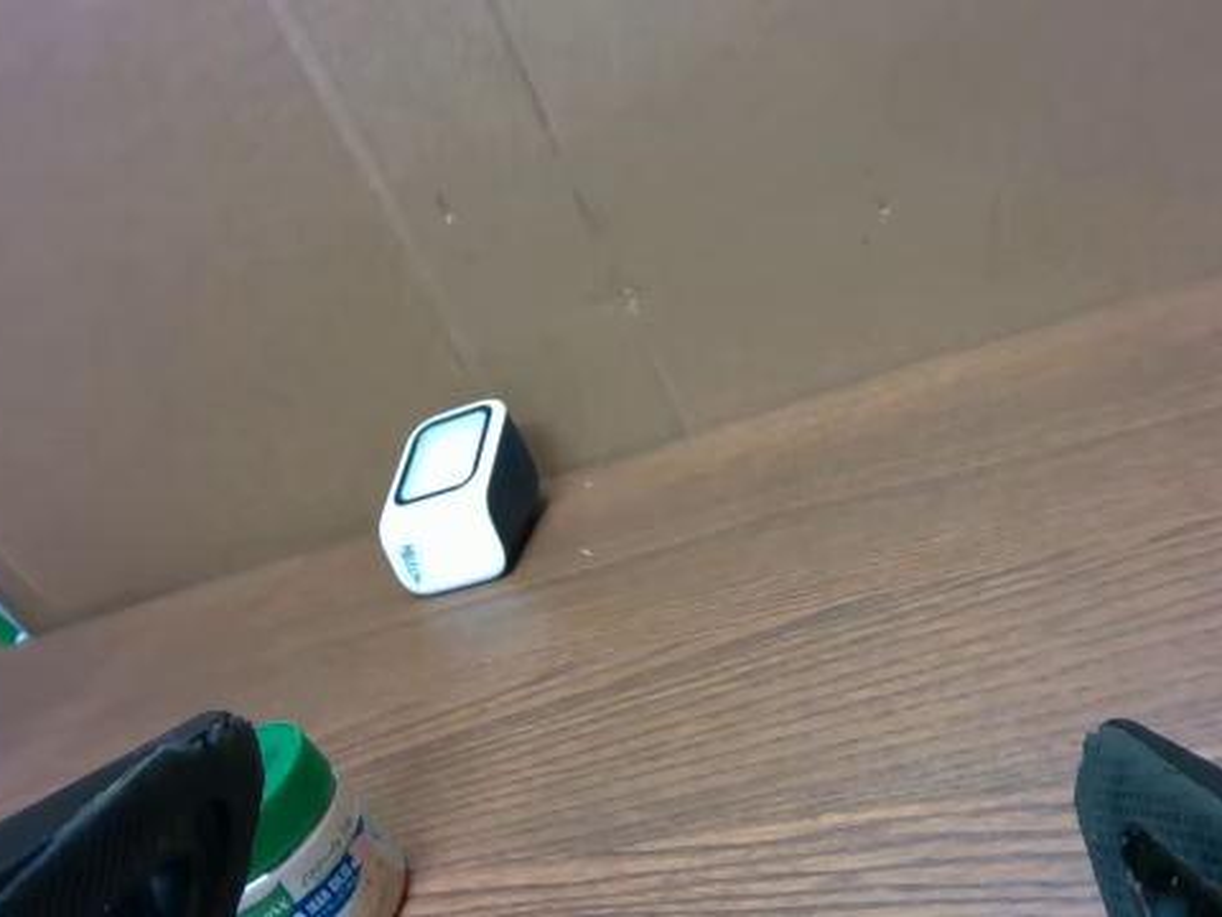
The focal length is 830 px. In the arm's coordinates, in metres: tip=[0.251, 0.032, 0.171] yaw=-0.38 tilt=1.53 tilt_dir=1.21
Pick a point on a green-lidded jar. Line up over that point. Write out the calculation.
Green-lidded jar: pixel (324, 864)
Going straight down, the gripper lands: below the image
Gap right in the image ≈ -0.206 m
Gap up in the image ≈ 0.136 m
Image right, in the arm's axes = (cos(yaw), sin(yaw)) = (cos(-0.38), sin(-0.38)) = (0.929, -0.371)
Image up, in the arm's axes = (-sin(yaw), cos(yaw)) = (0.371, 0.929)
Move = gap right × image right + gap up × image up = -0.206 × (0.929, -0.371) + 0.136 × (0.371, 0.929) = (-0.141, 0.203) m
Target = tip + move = (0.251, 0.032) + (-0.141, 0.203) = (0.110, 0.235) m
Distance to move = √((-0.141)² + 0.203²) = 0.247 m
Lined up before the move (within 0.02 m)? 0.247 ≥ 0.02, so no
